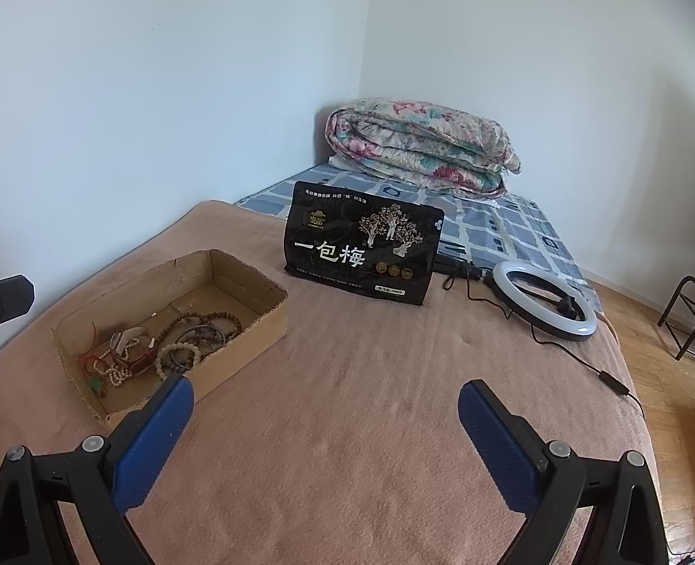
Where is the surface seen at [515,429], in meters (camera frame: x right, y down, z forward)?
(0.049, 0.042, 0.077)

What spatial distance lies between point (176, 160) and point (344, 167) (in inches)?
29.33

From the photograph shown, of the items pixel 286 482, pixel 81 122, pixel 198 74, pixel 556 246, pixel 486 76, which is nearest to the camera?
pixel 286 482

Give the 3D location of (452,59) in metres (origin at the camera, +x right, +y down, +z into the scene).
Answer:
(0.537, -1.086, 1.233)

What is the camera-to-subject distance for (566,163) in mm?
1287

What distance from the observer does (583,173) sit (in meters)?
1.272

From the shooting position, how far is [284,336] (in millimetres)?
404

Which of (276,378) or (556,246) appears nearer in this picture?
(276,378)

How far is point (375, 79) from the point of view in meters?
1.396

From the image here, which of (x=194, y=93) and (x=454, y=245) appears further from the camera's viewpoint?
(x=454, y=245)

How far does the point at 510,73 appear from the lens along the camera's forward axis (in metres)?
1.175

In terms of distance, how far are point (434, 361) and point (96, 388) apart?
0.418 m

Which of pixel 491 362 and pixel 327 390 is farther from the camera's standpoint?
pixel 491 362

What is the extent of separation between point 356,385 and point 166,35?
0.671 m

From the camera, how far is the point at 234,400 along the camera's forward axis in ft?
1.013

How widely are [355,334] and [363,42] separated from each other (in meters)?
1.562

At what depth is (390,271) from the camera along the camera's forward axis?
484mm

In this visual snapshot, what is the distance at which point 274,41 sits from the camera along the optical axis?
2.302 ft

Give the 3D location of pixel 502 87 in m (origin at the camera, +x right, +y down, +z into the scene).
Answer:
(0.778, -0.943, 1.226)

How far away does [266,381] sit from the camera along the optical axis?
338 millimetres

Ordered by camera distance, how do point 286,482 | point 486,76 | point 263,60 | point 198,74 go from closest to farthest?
point 286,482 → point 198,74 → point 263,60 → point 486,76

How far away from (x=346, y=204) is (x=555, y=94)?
1.484 metres

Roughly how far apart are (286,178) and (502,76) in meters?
1.181
